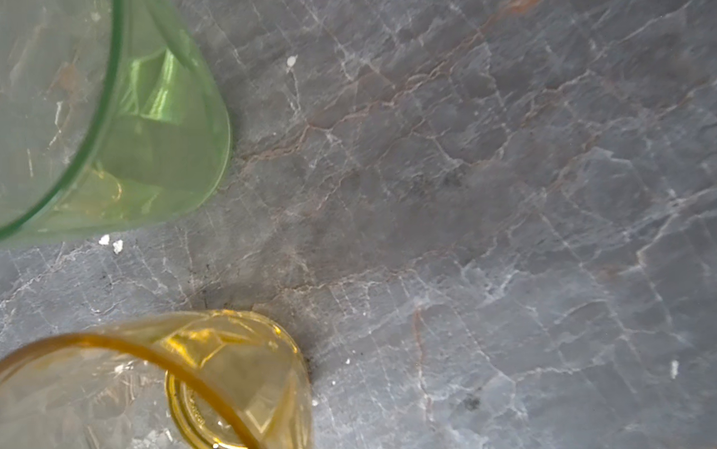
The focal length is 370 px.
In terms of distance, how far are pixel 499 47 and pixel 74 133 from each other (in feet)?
0.594

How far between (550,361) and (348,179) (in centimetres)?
9.9

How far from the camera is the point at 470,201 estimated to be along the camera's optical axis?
153mm

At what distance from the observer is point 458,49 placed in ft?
0.509

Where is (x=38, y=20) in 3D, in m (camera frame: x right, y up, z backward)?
(-0.149, 0.089, -0.157)

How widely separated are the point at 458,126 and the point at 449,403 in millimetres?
100

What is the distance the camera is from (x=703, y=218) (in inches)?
6.00

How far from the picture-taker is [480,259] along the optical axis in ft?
0.499

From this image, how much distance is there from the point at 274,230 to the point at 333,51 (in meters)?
0.071

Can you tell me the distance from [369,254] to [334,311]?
0.026m

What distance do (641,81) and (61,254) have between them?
0.241 meters

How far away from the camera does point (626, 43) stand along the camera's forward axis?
0.508 feet

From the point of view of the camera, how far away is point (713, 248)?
0.499ft

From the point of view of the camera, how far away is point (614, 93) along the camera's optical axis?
15.4 centimetres

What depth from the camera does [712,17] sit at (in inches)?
6.09

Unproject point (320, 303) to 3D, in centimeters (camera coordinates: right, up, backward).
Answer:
(-1.7, -3.1, -15.2)

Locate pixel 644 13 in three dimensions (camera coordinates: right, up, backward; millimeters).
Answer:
(94, 66, -155)

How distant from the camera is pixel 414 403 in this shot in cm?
15.0
